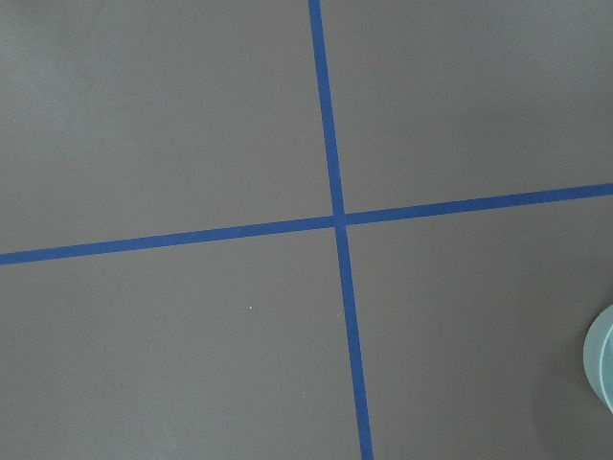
As far as I can tell, the point at 283,262 is 389 millimeters from the camera.
Along the camera's viewing axis, the point at 143,325 is 395 millimeters out.
From the lens, the point at 416,121 is about 385 millimeters away.
From the lens, the point at 336,191 is about 388 millimeters away.
